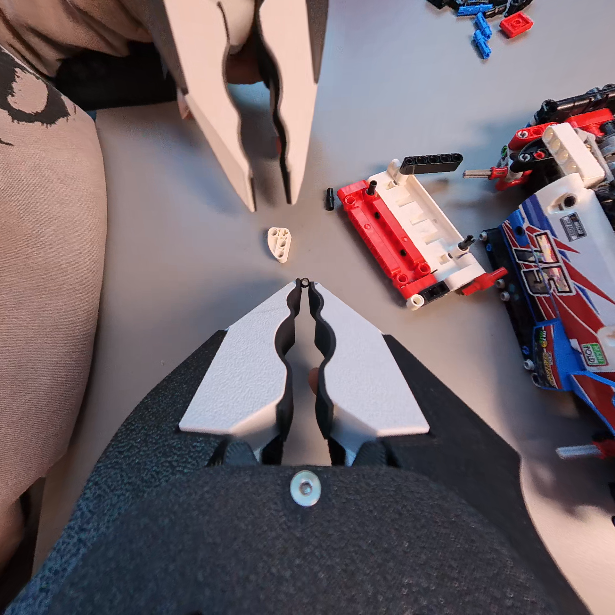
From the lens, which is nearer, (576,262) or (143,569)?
(143,569)

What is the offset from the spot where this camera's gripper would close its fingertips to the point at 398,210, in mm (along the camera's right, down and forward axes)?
(61, -51, 21)

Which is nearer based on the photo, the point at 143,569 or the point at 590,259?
the point at 143,569

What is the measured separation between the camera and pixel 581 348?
120 millimetres

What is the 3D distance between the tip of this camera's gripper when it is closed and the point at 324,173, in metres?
0.100

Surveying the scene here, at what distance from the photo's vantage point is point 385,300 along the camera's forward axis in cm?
16.8

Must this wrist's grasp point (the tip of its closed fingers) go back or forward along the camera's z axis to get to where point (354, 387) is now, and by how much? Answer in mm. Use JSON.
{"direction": "back", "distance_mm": 78}

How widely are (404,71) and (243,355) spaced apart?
0.851 feet

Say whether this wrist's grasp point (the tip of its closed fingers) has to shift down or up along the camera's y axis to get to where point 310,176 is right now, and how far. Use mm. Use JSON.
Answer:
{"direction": "up", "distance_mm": 86}

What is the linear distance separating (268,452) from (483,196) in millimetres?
216

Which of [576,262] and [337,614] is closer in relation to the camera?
[337,614]

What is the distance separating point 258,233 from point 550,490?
228 millimetres

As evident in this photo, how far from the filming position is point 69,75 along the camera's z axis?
24.2cm

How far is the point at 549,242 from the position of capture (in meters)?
0.127

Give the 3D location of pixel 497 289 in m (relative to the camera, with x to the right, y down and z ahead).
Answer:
(0.117, -0.011, 0.159)

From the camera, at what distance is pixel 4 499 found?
13.9 centimetres

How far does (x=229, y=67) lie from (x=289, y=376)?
215mm

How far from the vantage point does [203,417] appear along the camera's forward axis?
0.217ft

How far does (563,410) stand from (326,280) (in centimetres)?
15.0

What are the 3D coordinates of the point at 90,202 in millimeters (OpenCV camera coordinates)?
(-174, -84, 207)

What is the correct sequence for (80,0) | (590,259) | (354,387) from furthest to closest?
(80,0) → (590,259) → (354,387)

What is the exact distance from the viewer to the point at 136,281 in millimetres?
201

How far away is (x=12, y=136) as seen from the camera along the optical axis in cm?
16.7

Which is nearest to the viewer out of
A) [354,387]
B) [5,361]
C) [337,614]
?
[337,614]

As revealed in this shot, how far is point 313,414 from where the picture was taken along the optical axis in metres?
0.158

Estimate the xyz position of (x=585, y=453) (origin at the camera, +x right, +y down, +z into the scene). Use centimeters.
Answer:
(12.8, 6.7, 11.9)

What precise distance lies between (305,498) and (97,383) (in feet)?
0.657
